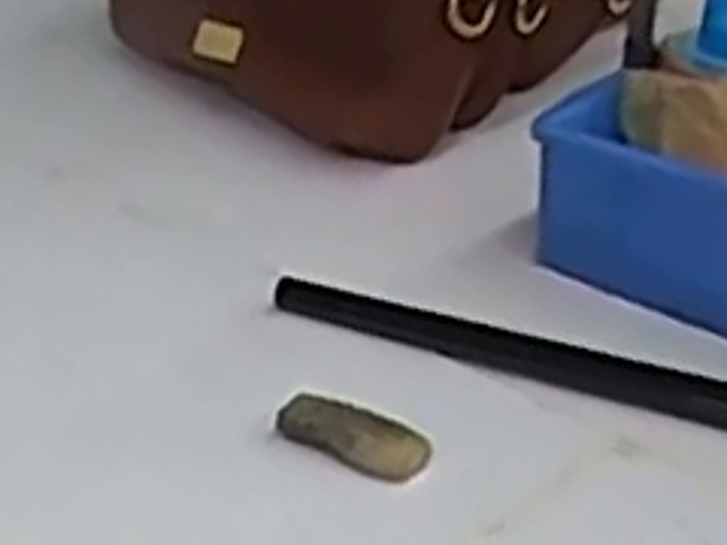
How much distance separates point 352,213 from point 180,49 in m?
0.139

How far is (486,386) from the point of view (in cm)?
61.4

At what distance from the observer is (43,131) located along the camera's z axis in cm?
83.5

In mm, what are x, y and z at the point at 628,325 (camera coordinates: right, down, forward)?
(106, 21, 700)

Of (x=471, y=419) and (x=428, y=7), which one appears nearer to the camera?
(x=471, y=419)

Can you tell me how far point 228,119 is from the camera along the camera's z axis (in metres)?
0.827

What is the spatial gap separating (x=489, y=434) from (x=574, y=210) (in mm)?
136

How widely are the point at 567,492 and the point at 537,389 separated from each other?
0.057 metres

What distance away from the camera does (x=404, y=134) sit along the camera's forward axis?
78.9cm

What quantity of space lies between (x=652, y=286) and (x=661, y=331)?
0.062 feet

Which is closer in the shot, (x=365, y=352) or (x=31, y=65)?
(x=365, y=352)

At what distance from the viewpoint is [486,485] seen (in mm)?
565

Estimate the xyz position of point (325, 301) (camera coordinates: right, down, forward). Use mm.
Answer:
(-15, 11, 661)

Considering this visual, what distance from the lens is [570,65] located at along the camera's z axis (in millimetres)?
928

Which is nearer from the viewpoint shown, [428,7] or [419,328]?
[419,328]

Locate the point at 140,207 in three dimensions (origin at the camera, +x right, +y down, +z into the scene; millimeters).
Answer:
(-101, -29, 781)

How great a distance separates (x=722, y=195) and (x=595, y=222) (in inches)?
2.55

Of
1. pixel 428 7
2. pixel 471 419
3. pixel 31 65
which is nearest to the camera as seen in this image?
pixel 471 419

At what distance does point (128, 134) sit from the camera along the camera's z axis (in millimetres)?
824

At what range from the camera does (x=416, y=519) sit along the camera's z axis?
554 mm

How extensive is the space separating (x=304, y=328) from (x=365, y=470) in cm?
8.9

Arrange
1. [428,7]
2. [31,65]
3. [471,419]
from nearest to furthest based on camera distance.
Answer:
1. [471,419]
2. [428,7]
3. [31,65]

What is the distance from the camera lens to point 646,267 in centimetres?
68.1
